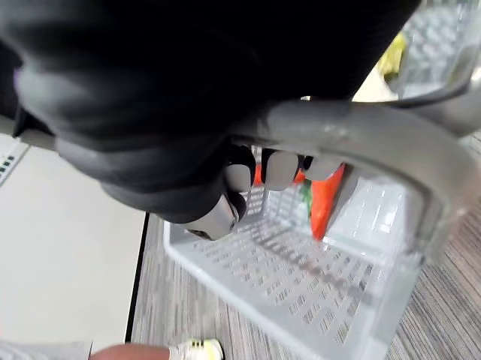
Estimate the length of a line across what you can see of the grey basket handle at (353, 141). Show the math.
Physical size ~ 5.1 cm
Edge pixels: (292, 101), (462, 213)
Size in pixels = sqrt((462 - 292)**2 + (213 - 101)**2) = 204 px
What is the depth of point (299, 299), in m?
0.26
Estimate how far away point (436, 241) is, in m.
0.07
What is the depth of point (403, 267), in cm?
16.7
